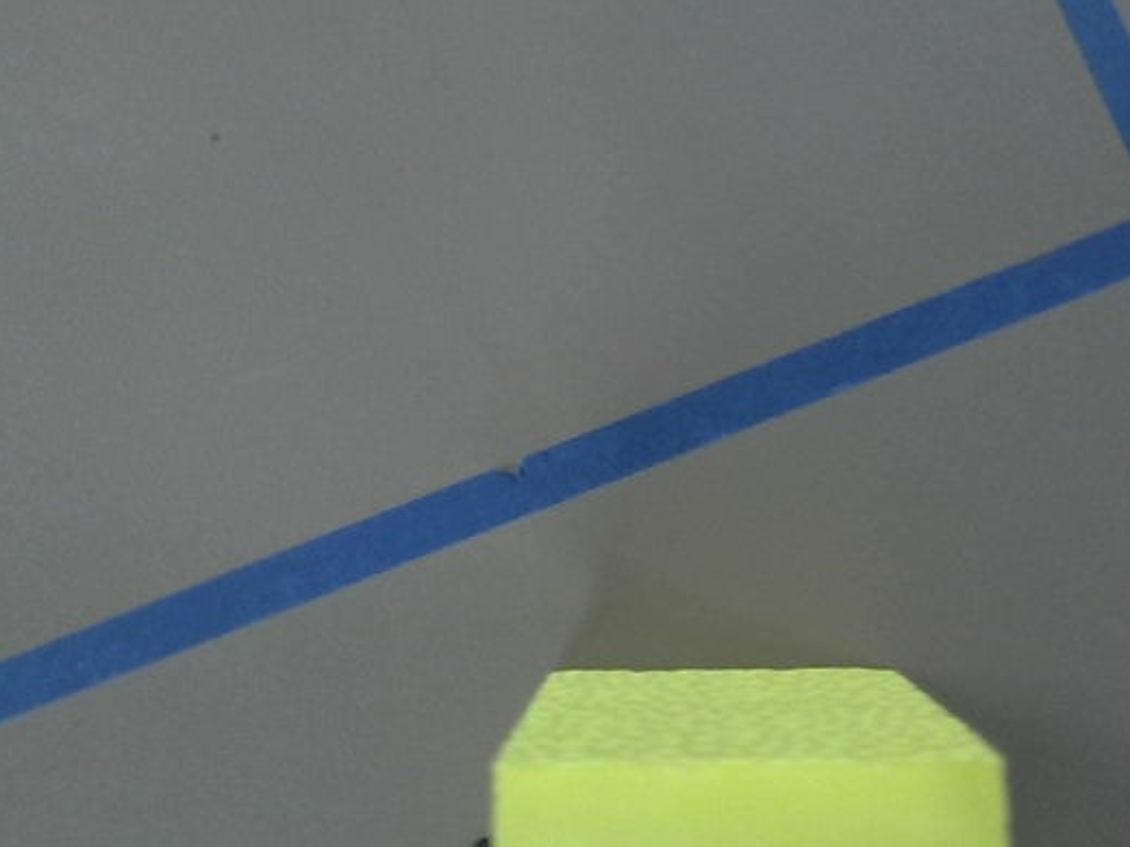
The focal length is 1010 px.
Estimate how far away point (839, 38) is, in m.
0.195
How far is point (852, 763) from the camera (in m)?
0.119
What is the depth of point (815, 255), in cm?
18.9
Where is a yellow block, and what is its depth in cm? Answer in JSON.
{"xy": [744, 763], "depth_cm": 11.9}
